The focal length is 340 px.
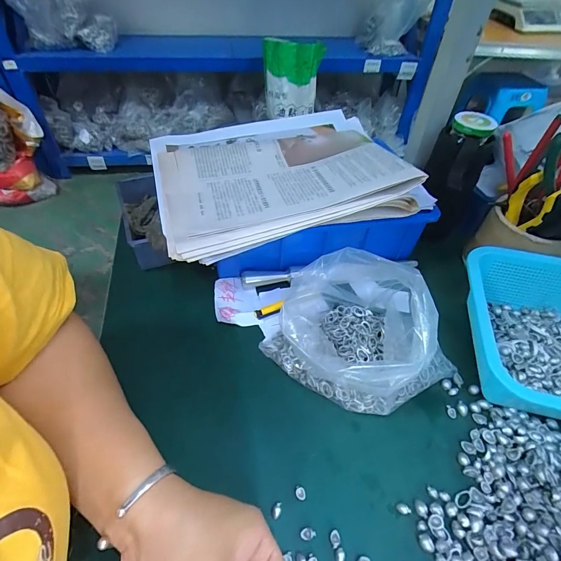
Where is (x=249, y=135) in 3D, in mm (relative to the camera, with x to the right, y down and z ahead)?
(-45, -209, 494)

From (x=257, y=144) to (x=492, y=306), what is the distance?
0.369 metres

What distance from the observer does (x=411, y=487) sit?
11.68 inches

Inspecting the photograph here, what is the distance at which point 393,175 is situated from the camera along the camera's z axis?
0.369 meters

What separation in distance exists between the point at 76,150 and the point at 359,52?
164.4 centimetres

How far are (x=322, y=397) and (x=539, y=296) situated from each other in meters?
0.294

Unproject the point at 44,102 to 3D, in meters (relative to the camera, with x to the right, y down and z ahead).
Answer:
(-1.328, -1.000, 1.930)

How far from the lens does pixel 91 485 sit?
223 millimetres

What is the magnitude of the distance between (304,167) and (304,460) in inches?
12.93

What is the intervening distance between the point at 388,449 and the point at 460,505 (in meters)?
0.067

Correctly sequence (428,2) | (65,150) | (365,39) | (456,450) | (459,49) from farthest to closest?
(65,150), (365,39), (428,2), (459,49), (456,450)

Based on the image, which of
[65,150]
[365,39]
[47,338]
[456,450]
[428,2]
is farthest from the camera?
[65,150]

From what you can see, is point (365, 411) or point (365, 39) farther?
point (365, 39)

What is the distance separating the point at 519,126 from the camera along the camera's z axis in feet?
1.581

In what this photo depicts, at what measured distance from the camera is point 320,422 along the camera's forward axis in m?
0.331

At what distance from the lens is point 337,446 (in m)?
0.317

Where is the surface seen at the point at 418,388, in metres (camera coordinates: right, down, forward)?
(0.140, 0.110, 0.349)

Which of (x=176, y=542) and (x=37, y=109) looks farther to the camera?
(x=37, y=109)

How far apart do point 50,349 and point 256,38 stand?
220.0 centimetres

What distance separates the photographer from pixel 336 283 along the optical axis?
1.263ft

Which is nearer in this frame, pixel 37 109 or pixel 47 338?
pixel 47 338

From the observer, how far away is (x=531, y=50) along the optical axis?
1.373 m

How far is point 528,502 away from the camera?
0.918 feet
